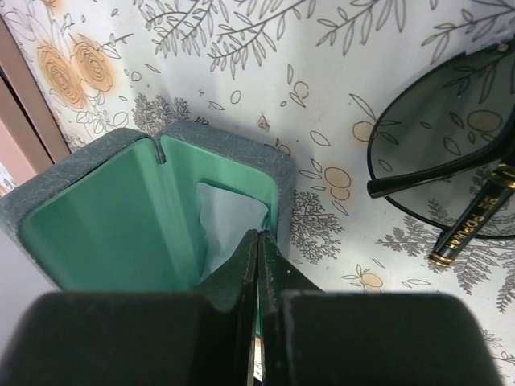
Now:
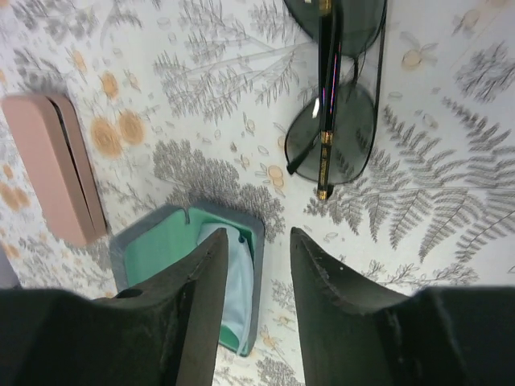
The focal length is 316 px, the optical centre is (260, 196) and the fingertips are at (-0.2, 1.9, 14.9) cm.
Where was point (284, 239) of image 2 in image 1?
[335, 265]
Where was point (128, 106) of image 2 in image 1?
[82, 30]
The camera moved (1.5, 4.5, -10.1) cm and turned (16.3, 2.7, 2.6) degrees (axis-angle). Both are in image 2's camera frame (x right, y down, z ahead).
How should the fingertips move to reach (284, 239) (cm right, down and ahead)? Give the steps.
Match in image 1: (335, 265)
Lens distortion: small
With the camera's turn undone = (335, 265) rotated by (-16.3, -2.7, -2.6) degrees = (332, 363)
Shift in y = 363 - 239 = 124 px
Pixels from centre = 363 - 196 = 167 px
Depth = (focal length * move down - pixels from centre * move ahead) / shift = (316 * 4.5 - 167 * (-10.1)) / 124 = (1422 - (-1686.7)) / 124 = 3108.7 / 124 = 25.1 cm
Right of the camera = (x - centre x) * depth / focal length = (284 - 260) * 25.1 / 316 = 1.9 cm
Down from the camera = (y - centre y) * depth / focal length = (239 - 196) * 25.1 / 316 = 3.4 cm
From the fingertips = (right, down, depth) - fingertips = (1.9, 3.4, 25.1) - (-0.2, 1.9, 14.9) = (2.1, 1.5, 10.2) cm
If I closed now, would that point be between the fingertips? no
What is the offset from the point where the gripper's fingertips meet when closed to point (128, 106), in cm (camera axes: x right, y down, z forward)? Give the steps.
Match in image 1: (82, 30)
Lens distortion: small
With the camera's turn undone = (82, 30) rotated by (-16.3, -2.7, -2.6) degrees = (75, 137)
Shift in x = 75 - 128 = -53 px
Pixels from centre = 75 - 260 = -185 px
Depth = (focal length * move right - pixels from centre * move ahead) / shift = (316 * 1.5 - (-185) * (-10.1)) / (-53) = (474 - 1868.5) / (-53) = -1394.5 / (-53) = 26.3 cm
Right of the camera = (x - centre x) * depth / focal length = (128 - 260) * 26.3 / 316 = -11.0 cm
Down from the camera = (y - centre y) * depth / focal length = (106 - 196) * 26.3 / 316 = -7.5 cm
From the fingertips = (right, down, depth) - fingertips = (-11.0, -7.5, 26.3) - (-0.2, 1.9, 14.9) = (-10.8, -9.4, 11.4) cm
If I closed now, would that point be between the fingertips? no
